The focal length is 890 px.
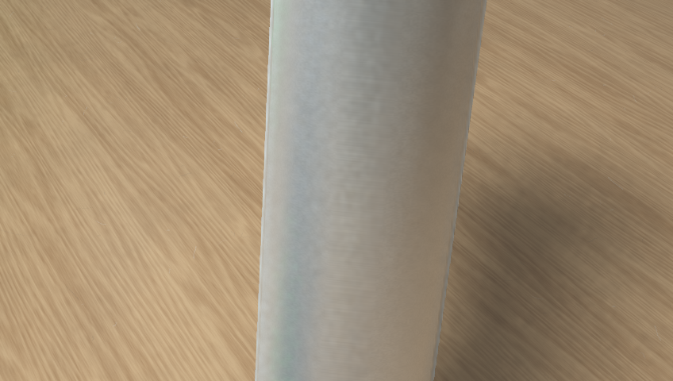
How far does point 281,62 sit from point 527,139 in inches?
24.11

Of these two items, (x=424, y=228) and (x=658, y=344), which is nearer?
(x=424, y=228)

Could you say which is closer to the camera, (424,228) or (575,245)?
(424,228)

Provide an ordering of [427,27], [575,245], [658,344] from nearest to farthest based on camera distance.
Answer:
[427,27] < [658,344] < [575,245]

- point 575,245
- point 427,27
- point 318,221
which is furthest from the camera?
point 575,245

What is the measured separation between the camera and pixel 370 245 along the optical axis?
29.0 cm

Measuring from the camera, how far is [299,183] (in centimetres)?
28.9

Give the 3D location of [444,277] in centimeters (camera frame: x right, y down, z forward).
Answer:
(3.9, 3.1, 32.0)

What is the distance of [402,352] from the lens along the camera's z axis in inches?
12.30

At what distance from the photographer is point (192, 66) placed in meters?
0.96

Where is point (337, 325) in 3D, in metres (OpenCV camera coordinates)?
(0.000, 0.046, 0.303)

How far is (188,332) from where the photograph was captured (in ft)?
2.08

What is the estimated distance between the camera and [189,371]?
60.6 cm

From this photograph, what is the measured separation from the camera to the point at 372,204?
28.4cm

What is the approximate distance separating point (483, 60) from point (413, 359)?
71.7cm

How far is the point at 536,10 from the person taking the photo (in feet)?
3.63

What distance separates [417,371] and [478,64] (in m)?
0.70

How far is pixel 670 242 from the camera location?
0.74 meters

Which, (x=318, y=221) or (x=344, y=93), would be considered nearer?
(x=344, y=93)

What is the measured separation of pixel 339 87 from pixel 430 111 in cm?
3.0

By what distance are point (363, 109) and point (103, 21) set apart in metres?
0.83

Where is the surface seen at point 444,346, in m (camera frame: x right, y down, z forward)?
(0.076, 0.110, 0.633)

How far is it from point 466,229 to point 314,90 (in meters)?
0.49
